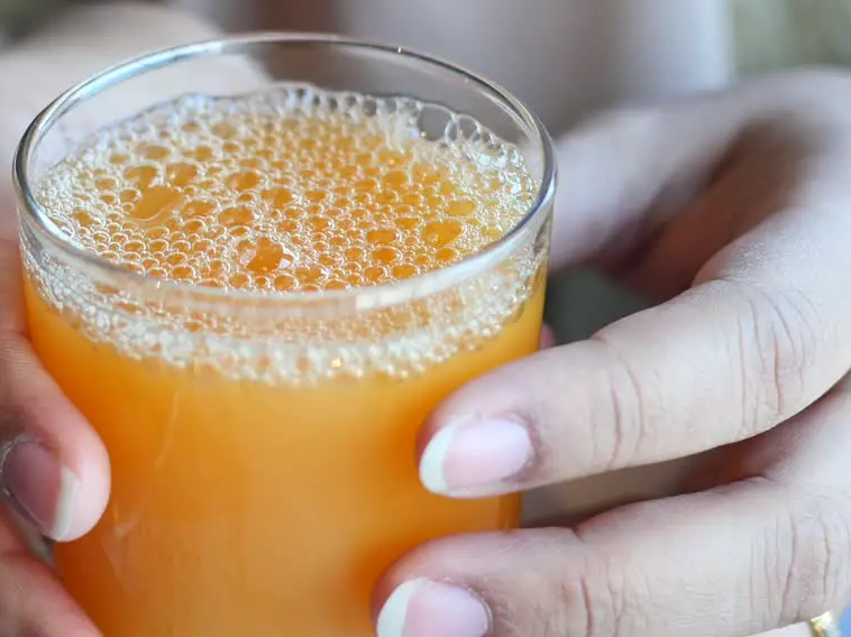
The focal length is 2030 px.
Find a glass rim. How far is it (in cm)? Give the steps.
Position in the image: (271, 295)
Edges: (16, 157), (551, 196)
Span in the image = √((551 − 16)² + (196 − 157)²) = 536 px
True span ≈ 7.2 cm
Depth = focal length × true span ÷ span in the image = 2030 × 7.2 ÷ 536 = 27.3 cm
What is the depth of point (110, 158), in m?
0.322
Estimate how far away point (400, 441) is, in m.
0.274
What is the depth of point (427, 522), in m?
0.283
